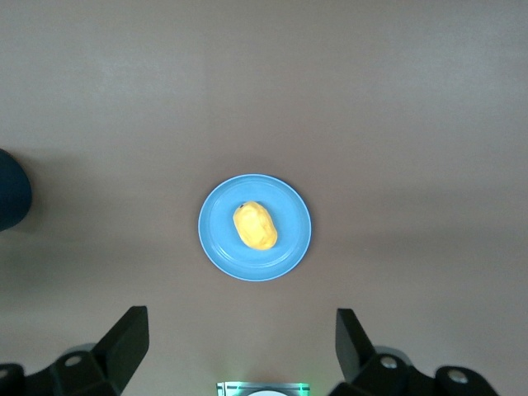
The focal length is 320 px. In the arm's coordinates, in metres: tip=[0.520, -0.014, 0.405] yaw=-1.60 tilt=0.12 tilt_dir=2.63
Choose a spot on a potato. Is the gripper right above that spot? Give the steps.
Potato: at (254, 225)
Going straight down, the gripper lands at: (270, 183)
Gap right in the image ≈ -0.025 m
Gap up in the image ≈ -0.064 m
Image right, in the arm's axes = (cos(yaw), sin(yaw)) = (cos(-1.60), sin(-1.60)) = (-0.029, -1.000)
Image up, in the arm's axes = (-sin(yaw), cos(yaw)) = (1.000, -0.029)
Move = gap right * image right + gap up * image up = -0.025 * (-0.029, -1.000) + (-0.064) * (1.000, -0.029) = (-0.063, 0.027) m
New position = tip + move = (0.520, -0.014) + (-0.063, 0.027) = (0.457, 0.013) m
Length of the move = sqrt((-0.063)^2 + 0.027^2) = 0.069 m
Lined up (within 0.02 m)? 0.069 >= 0.02, so no
